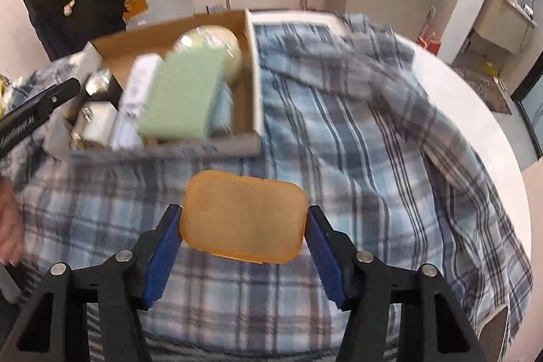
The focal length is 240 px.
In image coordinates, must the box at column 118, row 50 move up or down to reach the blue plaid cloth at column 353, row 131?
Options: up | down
down
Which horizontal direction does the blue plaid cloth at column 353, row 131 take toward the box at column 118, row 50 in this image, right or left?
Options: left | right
left
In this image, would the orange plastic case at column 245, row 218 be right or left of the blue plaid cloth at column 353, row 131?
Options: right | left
left
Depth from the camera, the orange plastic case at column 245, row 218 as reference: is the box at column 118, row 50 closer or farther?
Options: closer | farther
farther
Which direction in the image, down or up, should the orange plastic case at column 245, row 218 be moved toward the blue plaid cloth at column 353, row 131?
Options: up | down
up
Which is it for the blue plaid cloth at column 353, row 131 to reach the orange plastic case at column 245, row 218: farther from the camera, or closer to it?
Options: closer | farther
closer
